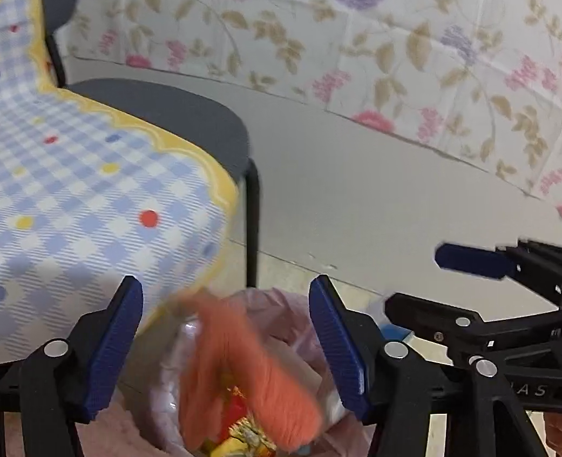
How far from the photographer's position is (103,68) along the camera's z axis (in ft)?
2.062

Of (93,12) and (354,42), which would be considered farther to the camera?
(93,12)

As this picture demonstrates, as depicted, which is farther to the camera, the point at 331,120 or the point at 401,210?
the point at 401,210

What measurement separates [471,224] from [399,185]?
188 mm

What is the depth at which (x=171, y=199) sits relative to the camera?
0.247m

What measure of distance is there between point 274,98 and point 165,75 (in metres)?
0.239

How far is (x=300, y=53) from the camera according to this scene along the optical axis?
51.4 centimetres

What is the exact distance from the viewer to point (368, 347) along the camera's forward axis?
8.4 cm

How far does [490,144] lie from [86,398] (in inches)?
25.53

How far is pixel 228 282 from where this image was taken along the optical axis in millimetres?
775

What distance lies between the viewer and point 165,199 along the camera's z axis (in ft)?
0.800

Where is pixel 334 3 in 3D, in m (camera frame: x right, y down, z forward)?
(0.102, -0.353, 0.443)

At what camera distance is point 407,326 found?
0.514 ft

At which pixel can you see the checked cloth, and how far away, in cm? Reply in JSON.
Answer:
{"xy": [4, 209], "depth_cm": 19.2}

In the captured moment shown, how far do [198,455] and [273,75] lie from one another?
0.583 meters

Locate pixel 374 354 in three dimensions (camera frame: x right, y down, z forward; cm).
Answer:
(2.6, 3.3, 8.2)

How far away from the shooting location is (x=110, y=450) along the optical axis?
0.173 metres

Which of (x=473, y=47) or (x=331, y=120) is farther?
(x=331, y=120)
